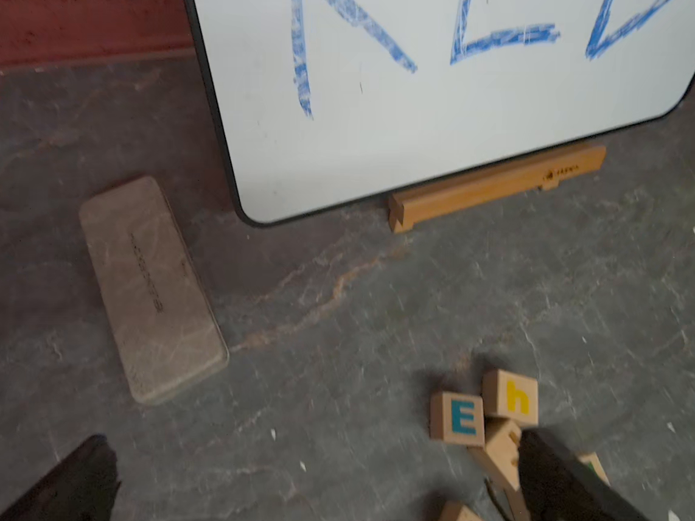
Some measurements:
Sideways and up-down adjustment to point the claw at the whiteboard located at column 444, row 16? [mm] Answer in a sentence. Slide 82 millimetres to the right and 79 millimetres up.
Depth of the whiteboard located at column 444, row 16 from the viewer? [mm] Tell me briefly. Depth: 261 millimetres.
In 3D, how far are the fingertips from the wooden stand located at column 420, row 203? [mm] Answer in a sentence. I'd put it at 247 millimetres.
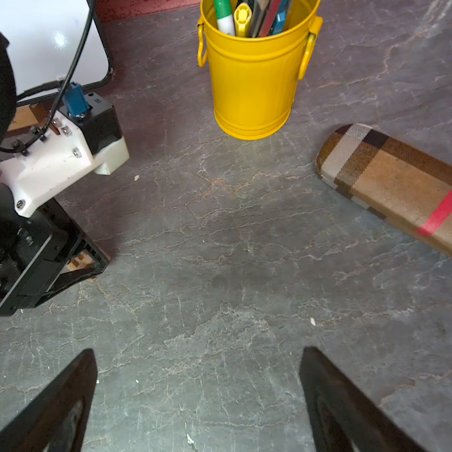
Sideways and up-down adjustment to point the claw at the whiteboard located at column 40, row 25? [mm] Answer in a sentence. Slide 161 millimetres to the left and 139 millimetres up.
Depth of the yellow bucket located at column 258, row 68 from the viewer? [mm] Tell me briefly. Depth: 216 millimetres.
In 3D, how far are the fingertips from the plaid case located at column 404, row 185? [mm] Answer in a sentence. I'd put it at 229 millimetres.
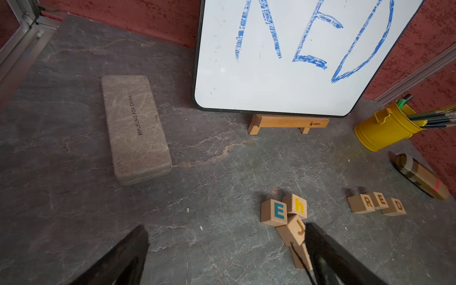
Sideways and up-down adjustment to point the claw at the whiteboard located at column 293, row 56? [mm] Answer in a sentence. Slide 112 millimetres to the right and 85 millimetres up.
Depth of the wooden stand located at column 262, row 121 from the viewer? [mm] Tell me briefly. Depth: 289 millimetres.
